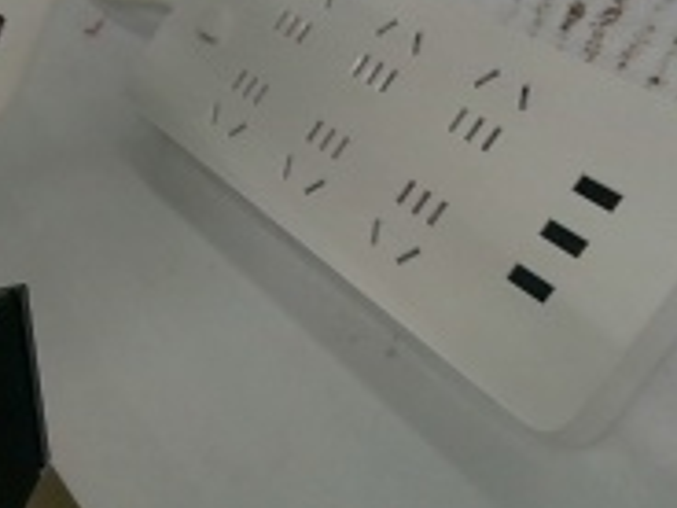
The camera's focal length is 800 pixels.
Which lies at a shorter distance from the camera: pixel (137,119) or pixel (178,498)? Format: JSON Answer: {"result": "pixel (178,498)"}
Which is farther away in this picture, pixel (119,60) or pixel (380,200)? Format: JSON Answer: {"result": "pixel (119,60)"}
Quick one: depth of pixel (196,215) in mm? Format: JSON Answer: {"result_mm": 308}
please estimate depth for pixel (410,436)
[mm] Format: JSON Answer: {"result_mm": 238}
I need to know: is pixel (461,450) over 300 millimeters from the camera? Format: JSON Answer: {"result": false}
What's the 3D distance pixel (196,215) to pixel (119,60) in mm? Format: JSON Answer: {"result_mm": 102}
Please give distance of pixel (410,436) from pixel (178,498). [mm] Format: JSON Answer: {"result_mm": 89}
